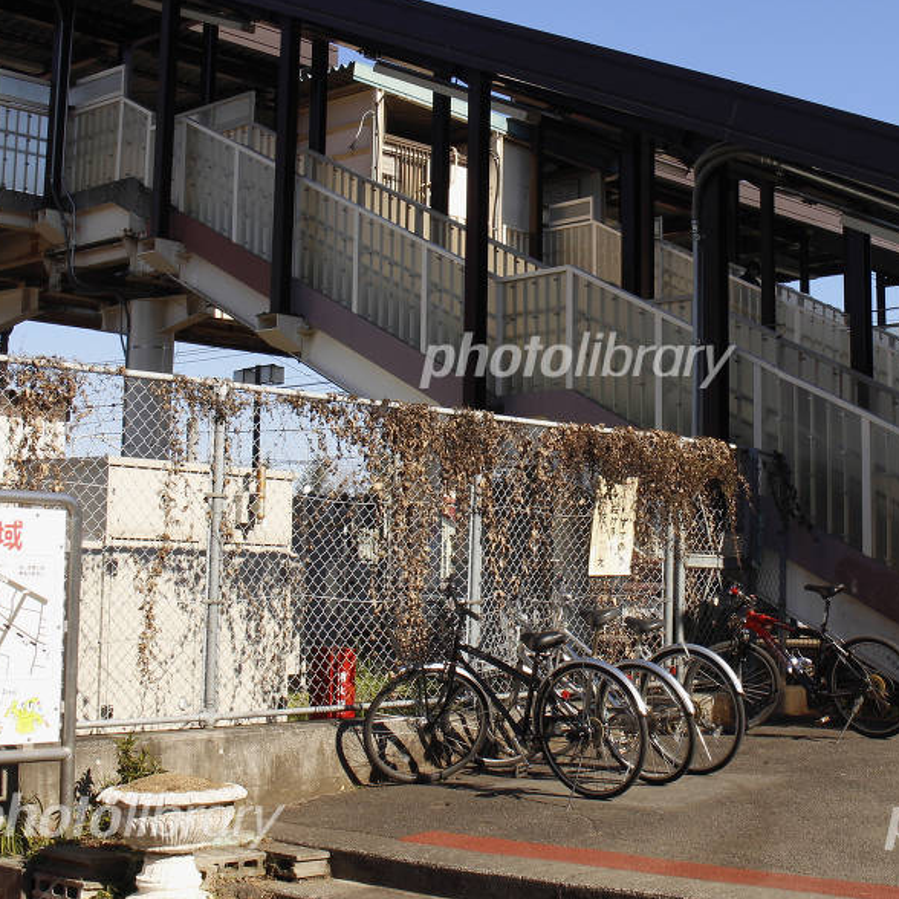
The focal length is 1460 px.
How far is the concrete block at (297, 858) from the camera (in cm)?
687.9
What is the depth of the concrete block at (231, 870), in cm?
675.8
